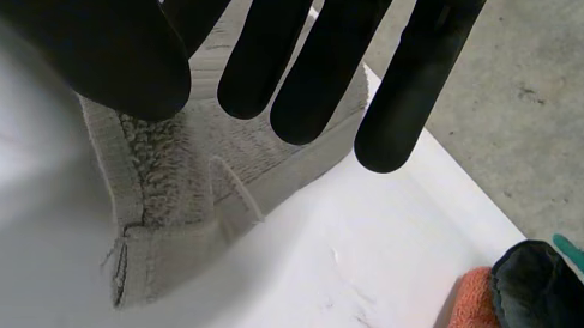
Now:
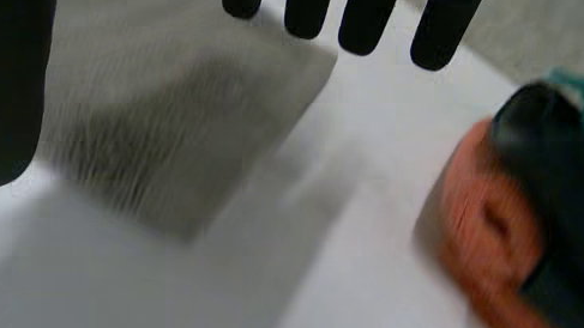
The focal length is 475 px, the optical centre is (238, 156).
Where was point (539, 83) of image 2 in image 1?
[541, 245]
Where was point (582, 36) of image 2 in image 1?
[574, 181]
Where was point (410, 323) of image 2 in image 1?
out of view
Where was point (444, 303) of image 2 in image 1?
out of view
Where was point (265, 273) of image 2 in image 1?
out of view
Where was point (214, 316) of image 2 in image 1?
out of view
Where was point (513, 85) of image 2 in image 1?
[502, 214]
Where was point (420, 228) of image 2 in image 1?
out of view
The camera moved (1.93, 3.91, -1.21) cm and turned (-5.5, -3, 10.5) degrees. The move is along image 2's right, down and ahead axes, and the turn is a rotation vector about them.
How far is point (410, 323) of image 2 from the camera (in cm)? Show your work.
In image 1: out of view, so can't triangulate
Estimated depth ≈ 19.2 cm
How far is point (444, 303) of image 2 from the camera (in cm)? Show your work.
In image 1: out of view, so can't triangulate
Estimated depth ≈ 21.0 cm
